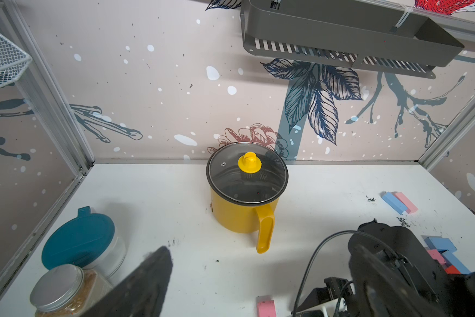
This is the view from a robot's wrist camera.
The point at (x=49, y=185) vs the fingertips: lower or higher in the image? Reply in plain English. In the image, the point at (x=49, y=185) appears higher than the fingertips.
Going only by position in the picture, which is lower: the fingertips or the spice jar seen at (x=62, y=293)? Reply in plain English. In the picture, the spice jar seen at (x=62, y=293) appears lower than the fingertips.
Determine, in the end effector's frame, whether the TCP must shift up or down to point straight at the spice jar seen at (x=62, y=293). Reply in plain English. It's down.
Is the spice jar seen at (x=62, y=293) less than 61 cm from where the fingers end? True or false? true
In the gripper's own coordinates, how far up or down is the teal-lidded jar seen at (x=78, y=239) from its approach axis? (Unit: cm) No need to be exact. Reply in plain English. It's 15 cm down.
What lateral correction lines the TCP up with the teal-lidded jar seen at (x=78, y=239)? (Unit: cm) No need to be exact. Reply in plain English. Something like 28 cm left.
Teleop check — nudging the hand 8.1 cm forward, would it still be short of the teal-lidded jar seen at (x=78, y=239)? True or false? true
